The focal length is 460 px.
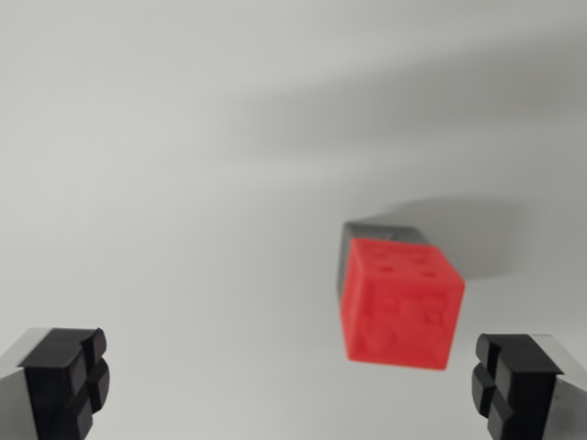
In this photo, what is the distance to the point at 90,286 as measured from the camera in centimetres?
35.3

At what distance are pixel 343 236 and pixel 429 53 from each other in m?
0.135

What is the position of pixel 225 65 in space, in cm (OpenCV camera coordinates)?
(-5.0, -10.4, 30.9)

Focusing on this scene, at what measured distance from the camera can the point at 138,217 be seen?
0.339 m

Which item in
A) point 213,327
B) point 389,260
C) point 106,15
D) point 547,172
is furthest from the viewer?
point 213,327

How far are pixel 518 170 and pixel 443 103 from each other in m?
0.072

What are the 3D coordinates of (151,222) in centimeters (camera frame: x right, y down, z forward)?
(-10.8, 0.1, 33.9)

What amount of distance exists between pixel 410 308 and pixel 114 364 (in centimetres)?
25.2

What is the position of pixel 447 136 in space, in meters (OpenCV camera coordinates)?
(0.101, -0.059, 0.320)

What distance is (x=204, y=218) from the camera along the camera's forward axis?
0.338 metres

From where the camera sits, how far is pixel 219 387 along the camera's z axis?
1.235 feet

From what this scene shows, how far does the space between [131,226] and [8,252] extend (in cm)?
9.5

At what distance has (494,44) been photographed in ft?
0.996

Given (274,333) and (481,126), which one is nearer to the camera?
(481,126)

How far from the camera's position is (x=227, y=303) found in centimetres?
35.6

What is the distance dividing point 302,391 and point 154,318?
131 mm

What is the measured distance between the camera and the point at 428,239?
340 millimetres

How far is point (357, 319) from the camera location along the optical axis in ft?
0.800

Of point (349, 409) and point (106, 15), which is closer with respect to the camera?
point (106, 15)

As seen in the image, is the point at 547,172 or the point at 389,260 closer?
the point at 389,260

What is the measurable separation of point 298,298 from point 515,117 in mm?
199

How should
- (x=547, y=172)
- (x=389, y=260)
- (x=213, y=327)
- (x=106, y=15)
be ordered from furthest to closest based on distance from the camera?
(x=213, y=327)
(x=547, y=172)
(x=106, y=15)
(x=389, y=260)

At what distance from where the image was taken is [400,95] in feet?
1.028
